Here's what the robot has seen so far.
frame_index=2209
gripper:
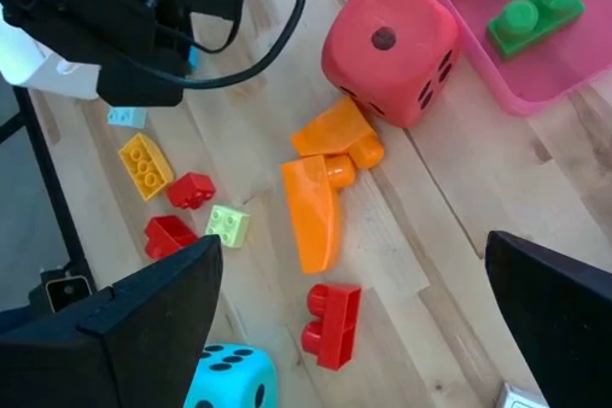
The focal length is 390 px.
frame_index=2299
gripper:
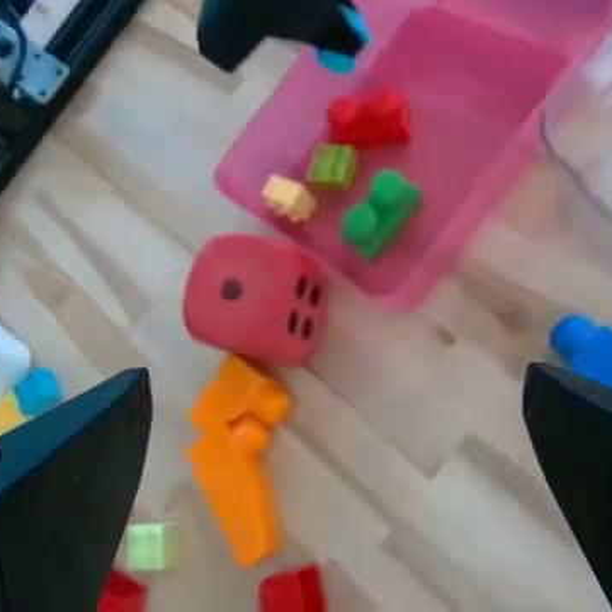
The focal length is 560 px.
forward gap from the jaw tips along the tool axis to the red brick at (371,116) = 36 cm.
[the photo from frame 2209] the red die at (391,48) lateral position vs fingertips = 3 cm right.
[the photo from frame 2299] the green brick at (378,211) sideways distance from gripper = 5 cm right.
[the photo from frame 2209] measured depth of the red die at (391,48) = 27 cm.
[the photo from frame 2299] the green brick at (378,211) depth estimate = 41 cm.
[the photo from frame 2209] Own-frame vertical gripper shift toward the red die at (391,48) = Up.
